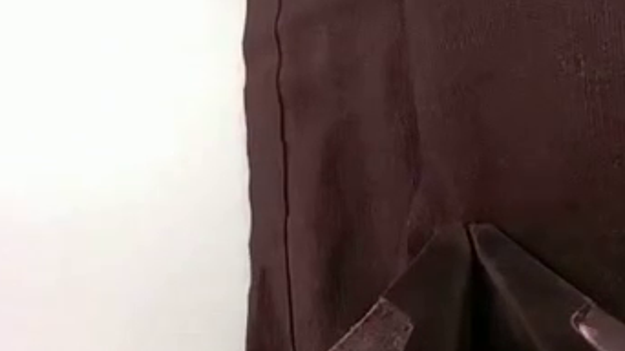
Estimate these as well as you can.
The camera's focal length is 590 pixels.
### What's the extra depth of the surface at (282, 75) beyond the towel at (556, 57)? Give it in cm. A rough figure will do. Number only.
5

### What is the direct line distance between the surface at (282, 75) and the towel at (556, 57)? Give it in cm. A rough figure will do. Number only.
7

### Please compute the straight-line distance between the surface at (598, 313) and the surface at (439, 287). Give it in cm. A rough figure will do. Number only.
2

